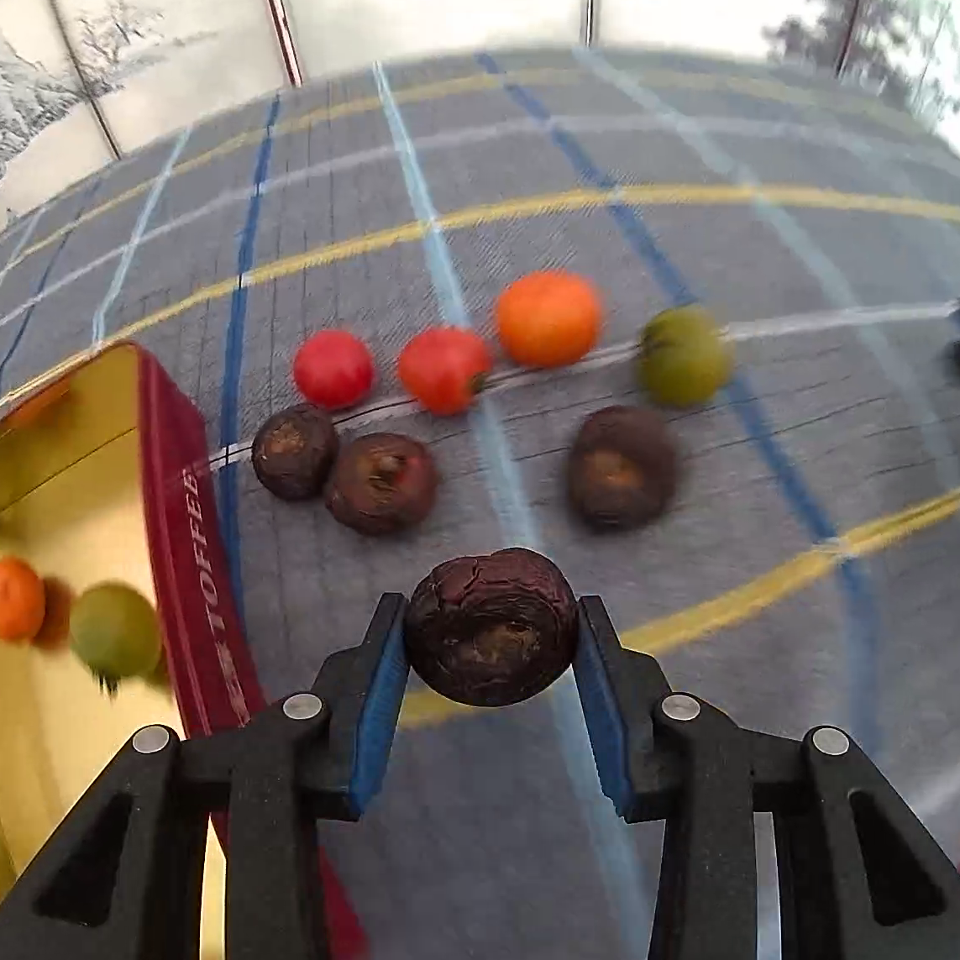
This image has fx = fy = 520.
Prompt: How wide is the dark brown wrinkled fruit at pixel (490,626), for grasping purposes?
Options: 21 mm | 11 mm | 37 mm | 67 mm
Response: 37 mm

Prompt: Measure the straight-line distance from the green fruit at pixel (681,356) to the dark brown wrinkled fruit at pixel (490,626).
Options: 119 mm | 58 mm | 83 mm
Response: 119 mm

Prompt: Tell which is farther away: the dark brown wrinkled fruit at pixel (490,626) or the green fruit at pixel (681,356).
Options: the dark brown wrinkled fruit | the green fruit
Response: the green fruit

